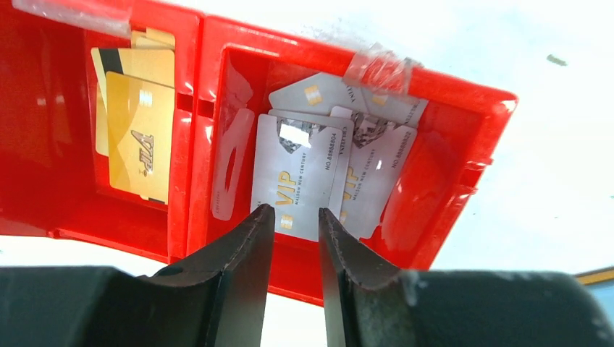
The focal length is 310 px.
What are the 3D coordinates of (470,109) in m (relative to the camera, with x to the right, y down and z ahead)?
(0.061, -0.025, 0.115)

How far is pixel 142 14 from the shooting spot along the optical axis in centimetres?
11.5

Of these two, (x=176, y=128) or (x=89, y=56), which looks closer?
(x=176, y=128)

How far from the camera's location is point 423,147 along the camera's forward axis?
0.176m

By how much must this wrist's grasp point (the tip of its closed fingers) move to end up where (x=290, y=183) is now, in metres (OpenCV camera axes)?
(-0.005, -0.013, 0.061)

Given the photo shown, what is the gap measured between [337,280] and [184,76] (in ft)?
0.330

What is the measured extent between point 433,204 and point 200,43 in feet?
0.387

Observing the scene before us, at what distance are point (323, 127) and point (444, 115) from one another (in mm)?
69

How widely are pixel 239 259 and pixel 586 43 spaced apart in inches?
8.28

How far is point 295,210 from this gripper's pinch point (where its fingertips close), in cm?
7.0

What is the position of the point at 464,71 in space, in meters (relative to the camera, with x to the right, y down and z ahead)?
(0.093, -0.061, 0.181)

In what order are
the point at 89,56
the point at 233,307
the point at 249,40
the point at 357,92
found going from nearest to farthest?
the point at 233,307 < the point at 249,40 < the point at 357,92 < the point at 89,56

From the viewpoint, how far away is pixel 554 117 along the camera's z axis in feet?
0.605

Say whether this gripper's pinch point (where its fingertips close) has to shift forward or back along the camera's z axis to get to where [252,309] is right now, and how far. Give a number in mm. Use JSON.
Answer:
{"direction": "back", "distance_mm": 49}

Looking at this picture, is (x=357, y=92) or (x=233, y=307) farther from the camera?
(x=357, y=92)

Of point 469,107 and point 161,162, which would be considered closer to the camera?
point 469,107

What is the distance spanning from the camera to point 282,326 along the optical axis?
29.7 cm

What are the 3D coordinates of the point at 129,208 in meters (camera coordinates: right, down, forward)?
(-0.136, 0.024, 0.242)

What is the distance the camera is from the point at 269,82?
193 millimetres

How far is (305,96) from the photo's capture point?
190mm

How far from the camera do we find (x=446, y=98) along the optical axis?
114 mm

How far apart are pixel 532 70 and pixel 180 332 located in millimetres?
213

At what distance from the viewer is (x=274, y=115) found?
0.640ft

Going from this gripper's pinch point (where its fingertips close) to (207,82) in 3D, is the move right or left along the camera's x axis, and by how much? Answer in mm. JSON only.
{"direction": "left", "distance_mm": 33}

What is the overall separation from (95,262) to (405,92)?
322 millimetres

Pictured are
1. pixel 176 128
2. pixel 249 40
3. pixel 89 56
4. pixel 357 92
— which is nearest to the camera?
pixel 249 40

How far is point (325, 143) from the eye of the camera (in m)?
0.196
